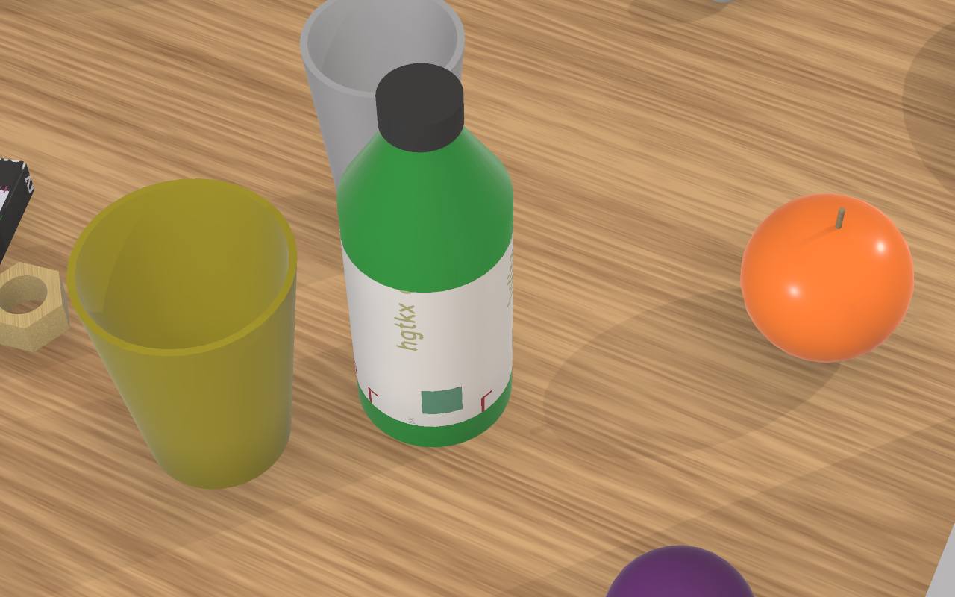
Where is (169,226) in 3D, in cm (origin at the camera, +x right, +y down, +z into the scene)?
(-11.7, -2.7, 65.8)

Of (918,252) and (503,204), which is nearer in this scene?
(503,204)

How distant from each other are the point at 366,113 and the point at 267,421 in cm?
12.7

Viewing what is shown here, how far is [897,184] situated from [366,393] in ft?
0.878

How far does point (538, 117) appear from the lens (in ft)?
2.666

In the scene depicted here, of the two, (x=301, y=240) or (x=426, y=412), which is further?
(x=301, y=240)

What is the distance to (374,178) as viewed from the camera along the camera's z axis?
0.603 metres

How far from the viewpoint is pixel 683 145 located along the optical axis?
2.625ft

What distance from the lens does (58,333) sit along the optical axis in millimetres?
734

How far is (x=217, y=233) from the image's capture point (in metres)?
0.662

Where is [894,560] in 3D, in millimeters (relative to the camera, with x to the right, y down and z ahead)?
(160, 101, 664)

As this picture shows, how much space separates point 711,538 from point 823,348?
0.089 metres

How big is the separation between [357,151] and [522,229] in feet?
0.327

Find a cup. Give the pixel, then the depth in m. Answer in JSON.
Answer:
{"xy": [189, 296], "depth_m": 0.686}

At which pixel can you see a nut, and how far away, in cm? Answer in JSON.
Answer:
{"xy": [38, 320], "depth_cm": 72.0}

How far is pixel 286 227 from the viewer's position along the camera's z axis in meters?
0.632

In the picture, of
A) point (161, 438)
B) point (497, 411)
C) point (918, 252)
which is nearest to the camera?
point (161, 438)

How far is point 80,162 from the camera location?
2.619ft

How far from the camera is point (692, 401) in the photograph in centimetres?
71.1
